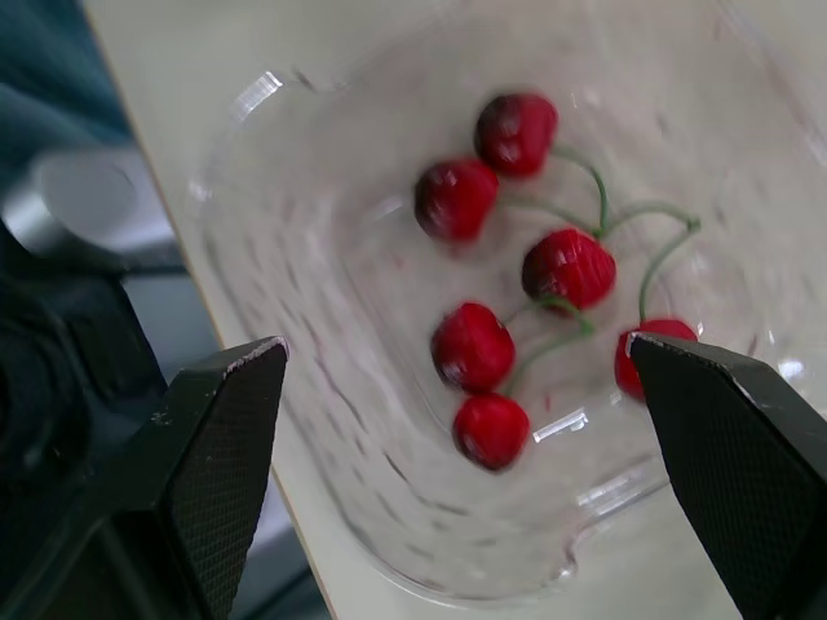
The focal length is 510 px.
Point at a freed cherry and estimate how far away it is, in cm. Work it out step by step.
Pixel: (455, 194)
Edges: (456, 160), (456, 243)
Apparent size = 243 - 160 = 83 px
True size ≈ 2.9 cm
Depth = focal length × true size / apparent size = 510 × 2.9 / 83 = 17.8 cm
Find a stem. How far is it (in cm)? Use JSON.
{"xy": [693, 226], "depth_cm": 18.8}
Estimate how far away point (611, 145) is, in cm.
19.4
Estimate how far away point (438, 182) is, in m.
0.18
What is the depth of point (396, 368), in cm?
20.2
